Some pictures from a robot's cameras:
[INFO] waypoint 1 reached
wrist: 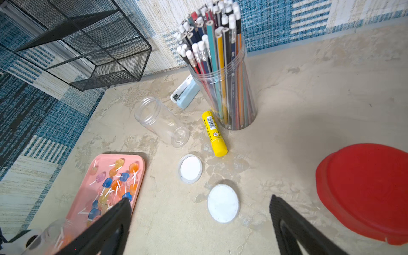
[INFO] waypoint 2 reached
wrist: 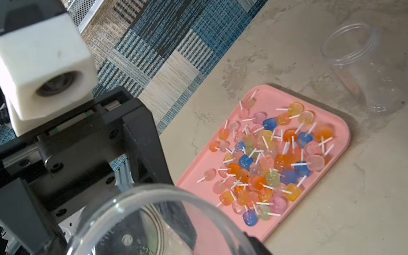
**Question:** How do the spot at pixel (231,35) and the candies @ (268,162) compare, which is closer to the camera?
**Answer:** The candies @ (268,162) is nearer the lens.

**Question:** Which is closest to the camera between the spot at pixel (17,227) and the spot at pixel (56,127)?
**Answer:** The spot at pixel (17,227) is closer to the camera.

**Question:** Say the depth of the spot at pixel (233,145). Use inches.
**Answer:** Roughly 20.5 in from the viewpoint.

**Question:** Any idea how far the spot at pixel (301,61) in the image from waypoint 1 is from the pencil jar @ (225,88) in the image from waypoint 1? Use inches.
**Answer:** Close to 8.5 in.

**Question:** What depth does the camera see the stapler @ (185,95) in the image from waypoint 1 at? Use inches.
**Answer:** 14.7 in from the camera.

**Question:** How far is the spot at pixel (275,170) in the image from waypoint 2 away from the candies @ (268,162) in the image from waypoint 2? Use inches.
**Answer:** 0.8 in

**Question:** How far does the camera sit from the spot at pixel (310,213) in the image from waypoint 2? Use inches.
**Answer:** That's 15.0 in.

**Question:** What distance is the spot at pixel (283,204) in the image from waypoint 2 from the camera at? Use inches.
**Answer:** The camera is 15.8 in from the spot at pixel (283,204) in the image from waypoint 2.

